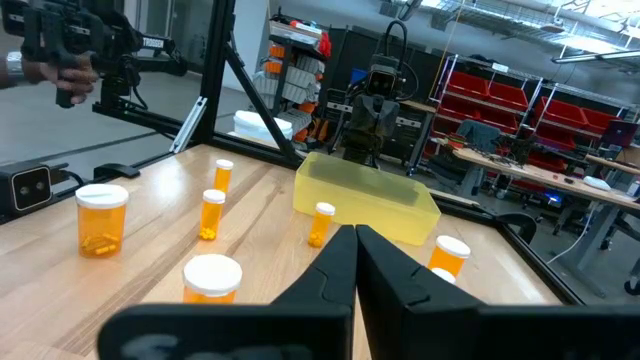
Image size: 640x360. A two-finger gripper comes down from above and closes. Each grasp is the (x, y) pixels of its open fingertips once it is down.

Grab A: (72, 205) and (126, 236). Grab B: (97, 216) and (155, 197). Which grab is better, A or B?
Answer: A

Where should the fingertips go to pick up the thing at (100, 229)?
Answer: [[60, 219], [138, 218]]

